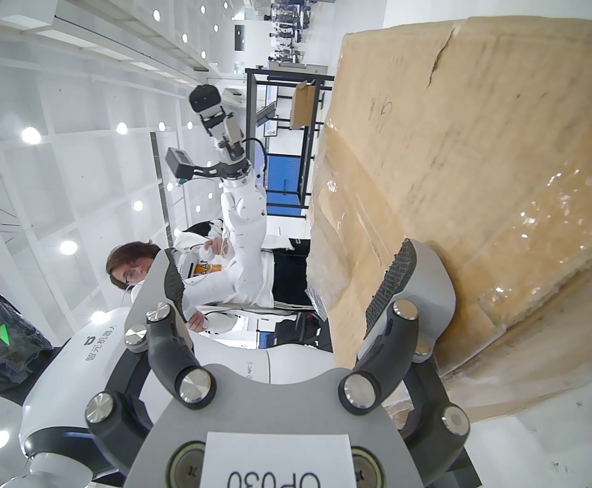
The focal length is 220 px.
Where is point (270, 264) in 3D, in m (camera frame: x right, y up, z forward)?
(-0.050, -0.115, 0.919)

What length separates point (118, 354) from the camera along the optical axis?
1.232 ft

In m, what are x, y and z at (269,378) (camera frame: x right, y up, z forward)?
(-0.022, -0.273, 0.422)

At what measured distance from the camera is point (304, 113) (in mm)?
1220

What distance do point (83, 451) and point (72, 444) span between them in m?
0.020

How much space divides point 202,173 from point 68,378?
1.375ft

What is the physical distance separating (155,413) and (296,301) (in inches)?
25.76

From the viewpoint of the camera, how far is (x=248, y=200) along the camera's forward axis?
0.522m

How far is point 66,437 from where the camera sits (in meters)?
0.296

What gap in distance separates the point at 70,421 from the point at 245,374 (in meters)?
0.272

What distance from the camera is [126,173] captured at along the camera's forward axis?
4372 mm

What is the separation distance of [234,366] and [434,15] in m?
0.686

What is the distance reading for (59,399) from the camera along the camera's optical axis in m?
0.319

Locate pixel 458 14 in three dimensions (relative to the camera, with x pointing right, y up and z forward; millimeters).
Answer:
(227, 283, 239)

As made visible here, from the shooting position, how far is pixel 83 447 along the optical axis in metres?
0.303

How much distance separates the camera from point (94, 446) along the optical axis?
30.7 centimetres

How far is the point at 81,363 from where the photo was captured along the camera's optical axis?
352mm
